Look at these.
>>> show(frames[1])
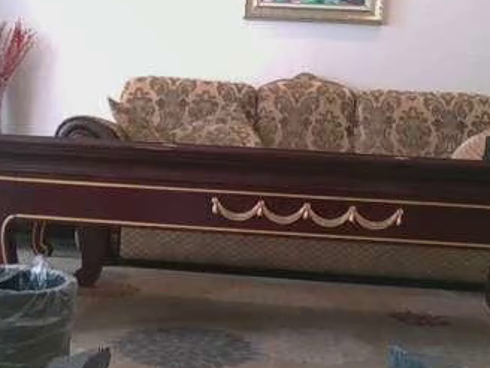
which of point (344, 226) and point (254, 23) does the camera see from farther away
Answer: Point (254, 23).
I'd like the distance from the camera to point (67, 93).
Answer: 3.57 m.
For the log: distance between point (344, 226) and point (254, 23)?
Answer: 2.35 m.
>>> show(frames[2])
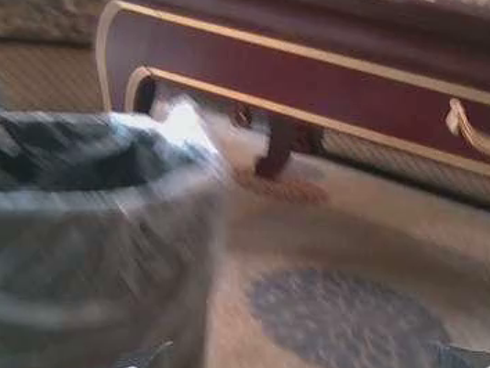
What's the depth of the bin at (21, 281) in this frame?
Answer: 0.28 m.
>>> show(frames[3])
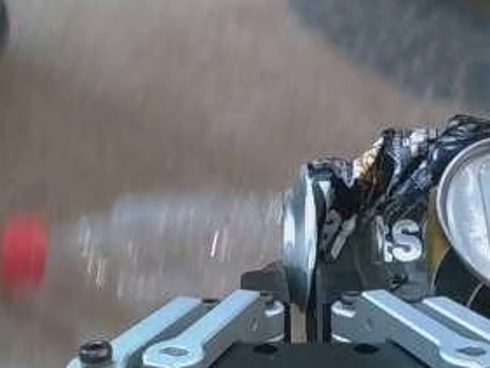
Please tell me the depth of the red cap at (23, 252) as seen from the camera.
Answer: 0.33 m.
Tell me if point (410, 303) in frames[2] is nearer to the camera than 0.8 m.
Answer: No.
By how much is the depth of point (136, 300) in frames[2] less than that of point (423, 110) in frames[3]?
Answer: 0.34 m.
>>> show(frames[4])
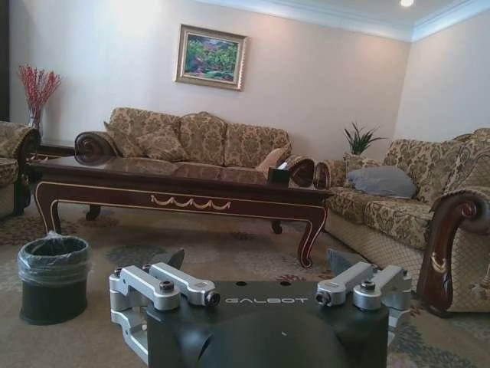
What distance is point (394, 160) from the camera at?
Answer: 2.77 m.
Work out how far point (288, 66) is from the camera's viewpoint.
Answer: 3.76 m.
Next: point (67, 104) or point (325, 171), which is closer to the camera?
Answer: Point (325, 171).
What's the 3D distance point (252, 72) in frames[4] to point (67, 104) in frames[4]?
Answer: 2.22 m.
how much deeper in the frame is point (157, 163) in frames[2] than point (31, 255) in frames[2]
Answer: 0.15 m.
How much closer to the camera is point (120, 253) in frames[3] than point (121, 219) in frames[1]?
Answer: 1.01 m.
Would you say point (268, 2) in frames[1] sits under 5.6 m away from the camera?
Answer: Yes.
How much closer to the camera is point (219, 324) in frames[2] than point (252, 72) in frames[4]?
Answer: 2.90 m.
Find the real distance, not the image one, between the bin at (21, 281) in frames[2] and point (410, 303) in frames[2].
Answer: 0.86 m.
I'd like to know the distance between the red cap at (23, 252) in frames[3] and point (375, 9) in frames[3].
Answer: 0.63 m.
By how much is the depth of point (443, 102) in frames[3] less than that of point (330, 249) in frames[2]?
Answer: 0.51 m.
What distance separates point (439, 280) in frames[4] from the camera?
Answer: 1.48 m.
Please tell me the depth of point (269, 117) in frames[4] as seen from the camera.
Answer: 3.83 m.
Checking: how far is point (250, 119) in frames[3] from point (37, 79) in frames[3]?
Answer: 0.16 m.
